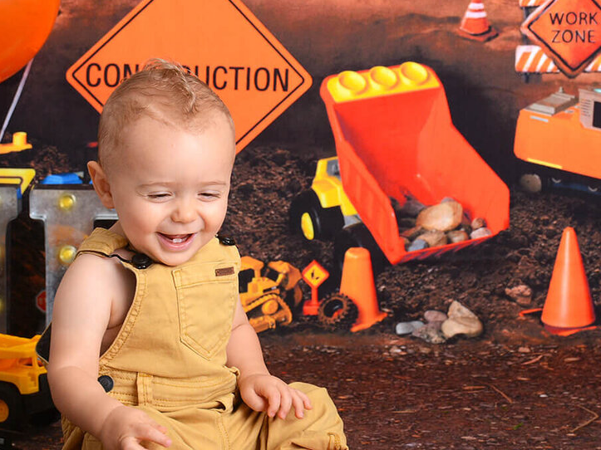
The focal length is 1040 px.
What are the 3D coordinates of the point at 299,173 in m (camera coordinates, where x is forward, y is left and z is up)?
(2.98, 0.00, 0.15)

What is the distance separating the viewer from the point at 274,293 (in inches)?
118

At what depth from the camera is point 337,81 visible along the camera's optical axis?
116 inches

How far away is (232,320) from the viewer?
6.30ft

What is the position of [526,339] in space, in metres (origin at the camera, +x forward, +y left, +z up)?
(3.01, -0.66, -0.33)

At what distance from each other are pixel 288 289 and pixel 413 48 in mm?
776

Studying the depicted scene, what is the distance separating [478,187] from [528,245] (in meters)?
0.22

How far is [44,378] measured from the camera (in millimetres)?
2292

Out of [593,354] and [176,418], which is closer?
[176,418]

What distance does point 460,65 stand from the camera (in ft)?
9.70

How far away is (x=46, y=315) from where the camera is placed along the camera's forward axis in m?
2.85

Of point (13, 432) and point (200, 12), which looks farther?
point (200, 12)

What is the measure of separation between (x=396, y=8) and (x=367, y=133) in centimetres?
36

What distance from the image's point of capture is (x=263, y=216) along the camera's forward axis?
9.81 feet

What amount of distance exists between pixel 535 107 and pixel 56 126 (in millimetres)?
1356

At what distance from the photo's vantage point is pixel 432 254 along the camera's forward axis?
9.86 feet

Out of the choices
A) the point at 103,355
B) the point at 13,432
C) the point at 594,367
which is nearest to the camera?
the point at 103,355

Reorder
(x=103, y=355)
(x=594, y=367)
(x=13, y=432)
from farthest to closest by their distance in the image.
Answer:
(x=594, y=367), (x=13, y=432), (x=103, y=355)

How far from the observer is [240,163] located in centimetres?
299

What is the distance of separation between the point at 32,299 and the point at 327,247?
32.7 inches

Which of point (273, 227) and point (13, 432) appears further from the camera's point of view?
point (273, 227)

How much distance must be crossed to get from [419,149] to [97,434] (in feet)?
5.21

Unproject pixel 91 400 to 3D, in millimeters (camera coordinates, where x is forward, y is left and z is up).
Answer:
(1672, 327, -275)
